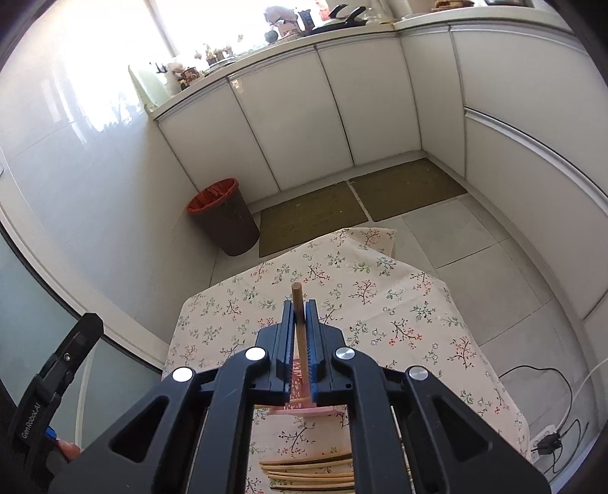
Please report the distance between the lens and the holder located at x=304, y=410. Use meters. Digits only.
Answer:
0.219
Estimate depth: point x=208, y=254. Use meters. Digits only.
Answer:
1.070
What depth does the camera see point x=472, y=109 at? Use meters. Digits only.
Answer:
0.522
Judging by depth only, is point x=108, y=200 nearer to the viewer than point x=251, y=60? (yes/no)
Answer:
Yes
Estimate the camera's range to point x=153, y=330. Use meters. Digits only.
Answer:
0.594
